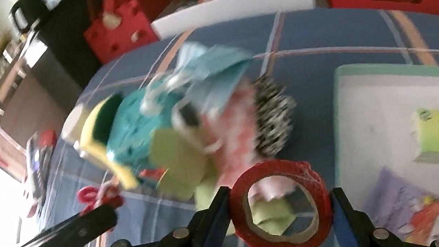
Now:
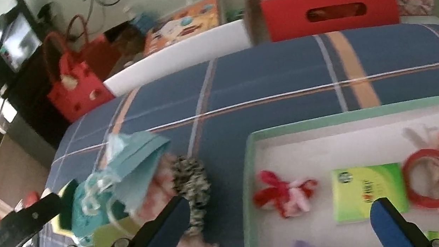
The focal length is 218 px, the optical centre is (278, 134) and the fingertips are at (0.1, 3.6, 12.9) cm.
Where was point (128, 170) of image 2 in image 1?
[216, 68]
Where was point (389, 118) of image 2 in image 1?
out of view
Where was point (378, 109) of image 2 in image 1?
out of view
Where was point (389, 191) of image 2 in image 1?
out of view
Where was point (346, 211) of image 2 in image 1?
[428, 144]
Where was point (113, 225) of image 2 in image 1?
[178, 131]
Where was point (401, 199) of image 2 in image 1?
out of view
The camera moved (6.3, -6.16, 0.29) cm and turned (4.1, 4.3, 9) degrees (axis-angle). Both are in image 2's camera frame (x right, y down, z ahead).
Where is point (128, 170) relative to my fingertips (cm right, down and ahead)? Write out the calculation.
In image 1: (216, 68)
Lens distortion: too large to triangulate
Estimated depth ~ 15.4 cm
Right of the camera ~ -13.0 cm
Down from the camera ~ 3.1 cm
Offset = (right, down, depth) - fingertips = (-13.0, 3.1, 15.4) - (0.1, 3.6, 12.9) = (-13.1, -0.5, 2.5) cm
Between the fingers? no
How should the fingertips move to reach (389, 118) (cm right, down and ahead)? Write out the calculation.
In image 1: out of view, so can't triangulate
Estimated depth ~ 21.4 cm
Right of the camera ~ 12.0 cm
Down from the camera ~ -1.8 cm
Offset = (right, down, depth) - fingertips = (12.0, -1.8, 21.4) - (0.1, 3.6, 12.9) = (11.9, -5.4, 8.5) cm
Between the fingers? no
